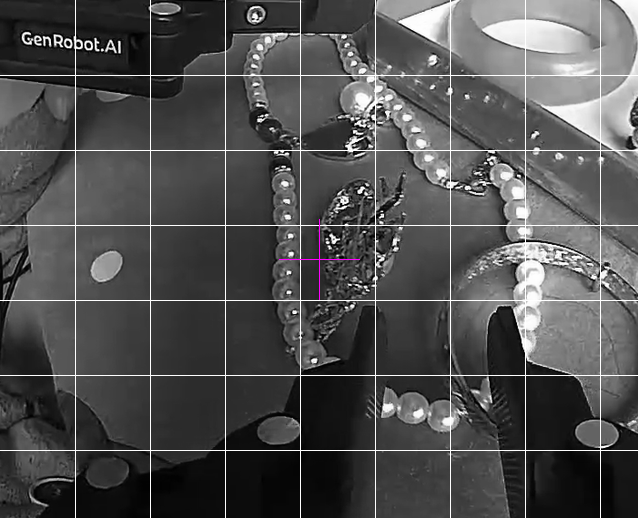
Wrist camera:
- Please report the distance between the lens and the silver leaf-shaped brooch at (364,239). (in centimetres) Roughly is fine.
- The depth is 16 cm.
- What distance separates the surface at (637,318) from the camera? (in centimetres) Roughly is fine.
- Roughly 13 cm from the viewpoint.
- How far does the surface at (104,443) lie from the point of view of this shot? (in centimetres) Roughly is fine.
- It's 14 cm away.
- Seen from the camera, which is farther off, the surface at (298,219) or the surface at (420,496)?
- The surface at (298,219) is the more distant one.
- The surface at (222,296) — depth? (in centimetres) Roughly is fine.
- 16 cm from the camera.
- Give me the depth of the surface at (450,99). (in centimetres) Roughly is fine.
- Maybe 18 cm.
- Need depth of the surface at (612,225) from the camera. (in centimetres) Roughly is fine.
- Maybe 15 cm.
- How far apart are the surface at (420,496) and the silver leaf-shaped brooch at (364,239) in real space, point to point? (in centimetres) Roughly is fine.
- Just about 7 cm.
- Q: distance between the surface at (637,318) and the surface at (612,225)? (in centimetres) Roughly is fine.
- Approximately 3 cm.
